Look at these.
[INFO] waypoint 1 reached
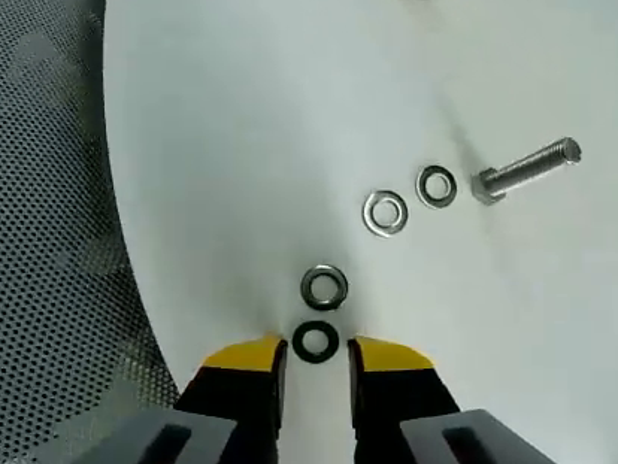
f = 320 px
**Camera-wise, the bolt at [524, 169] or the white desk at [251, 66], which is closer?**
The bolt is the nearer one.

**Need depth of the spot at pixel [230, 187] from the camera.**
Estimated at 13.5cm.

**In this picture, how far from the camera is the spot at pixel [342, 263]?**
Roughly 13.2cm from the viewpoint.

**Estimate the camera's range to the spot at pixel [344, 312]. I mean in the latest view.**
Approximately 13.1cm.

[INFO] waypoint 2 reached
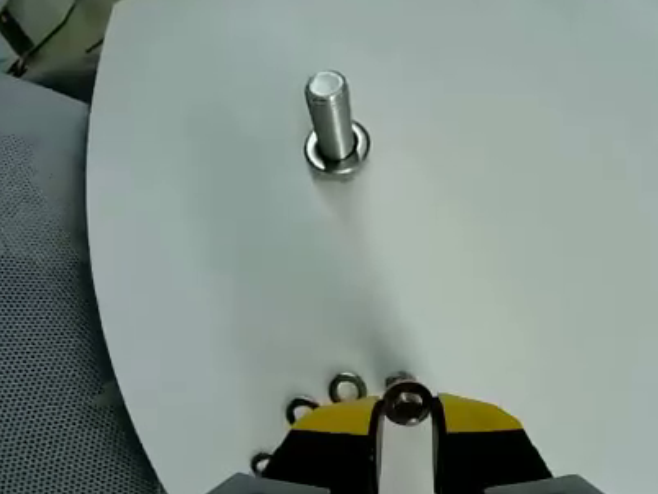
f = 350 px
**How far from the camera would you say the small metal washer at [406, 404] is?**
Close to 11.8cm.

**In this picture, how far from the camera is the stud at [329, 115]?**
14.9cm, roughly.

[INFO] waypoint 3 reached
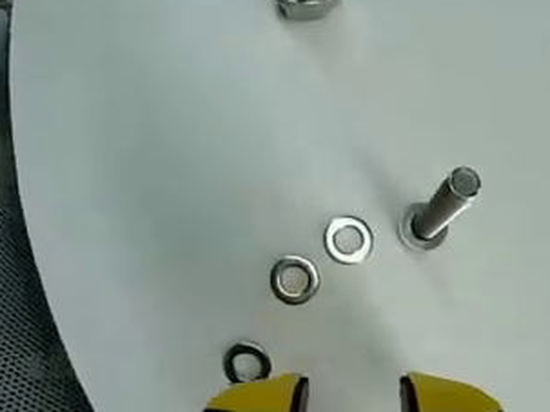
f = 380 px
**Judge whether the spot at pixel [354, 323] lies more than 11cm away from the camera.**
Yes.

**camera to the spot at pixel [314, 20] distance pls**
I'd estimate 18.5cm.

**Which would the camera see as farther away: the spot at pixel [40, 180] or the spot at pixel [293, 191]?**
Looks like the spot at pixel [40, 180].

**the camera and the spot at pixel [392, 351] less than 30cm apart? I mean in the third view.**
Yes.

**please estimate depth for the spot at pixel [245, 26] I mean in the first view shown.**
Its depth is about 14.0cm.

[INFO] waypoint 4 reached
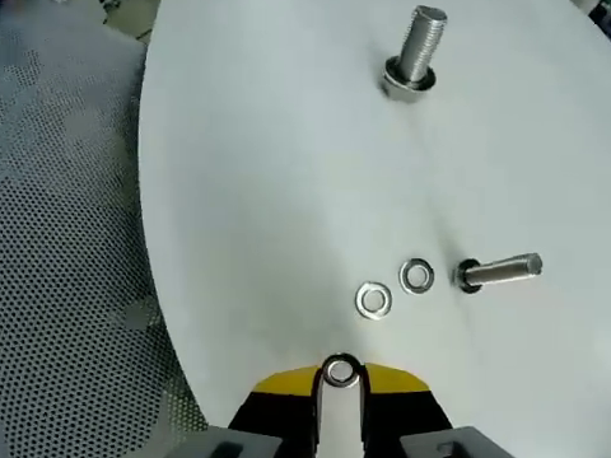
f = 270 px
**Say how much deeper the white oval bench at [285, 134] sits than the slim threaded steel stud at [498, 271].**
About 6.7cm further away.

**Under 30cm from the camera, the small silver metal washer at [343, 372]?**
Yes.

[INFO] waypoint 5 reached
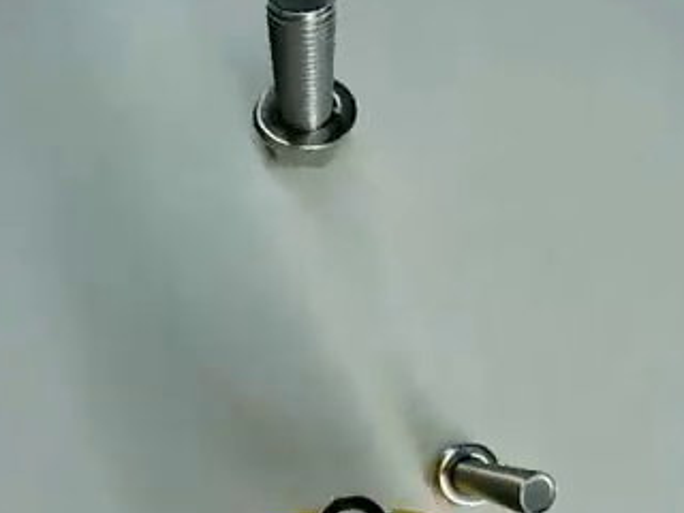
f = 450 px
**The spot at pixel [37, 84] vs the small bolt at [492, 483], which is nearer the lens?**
The small bolt at [492, 483] is nearer the lens.

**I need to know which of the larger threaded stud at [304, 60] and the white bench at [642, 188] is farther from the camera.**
It would be the white bench.

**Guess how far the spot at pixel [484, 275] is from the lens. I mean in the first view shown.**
Its depth is about 13.0cm.

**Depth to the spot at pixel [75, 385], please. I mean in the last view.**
Looks like 13.7cm.

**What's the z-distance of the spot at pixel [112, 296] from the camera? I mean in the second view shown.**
20.3cm, roughly.

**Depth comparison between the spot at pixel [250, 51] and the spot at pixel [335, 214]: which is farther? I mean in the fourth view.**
The spot at pixel [250, 51], by depth.

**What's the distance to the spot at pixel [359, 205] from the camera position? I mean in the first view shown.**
I'd say 13.3cm.

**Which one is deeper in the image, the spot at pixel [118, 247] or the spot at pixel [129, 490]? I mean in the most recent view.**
The spot at pixel [118, 247], by depth.

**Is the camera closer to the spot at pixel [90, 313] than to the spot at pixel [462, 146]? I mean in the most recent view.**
Yes.

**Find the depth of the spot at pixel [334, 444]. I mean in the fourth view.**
Roughly 11.5cm.

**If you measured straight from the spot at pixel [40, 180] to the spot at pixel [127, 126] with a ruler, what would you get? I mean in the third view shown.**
My estimate is 6.2cm.

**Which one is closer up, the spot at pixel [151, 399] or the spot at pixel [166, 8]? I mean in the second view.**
The spot at pixel [151, 399] is nearer.

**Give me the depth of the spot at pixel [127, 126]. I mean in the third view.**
Somewhere near 18.5cm.

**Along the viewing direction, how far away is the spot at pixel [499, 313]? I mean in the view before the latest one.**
Looks like 12.5cm.

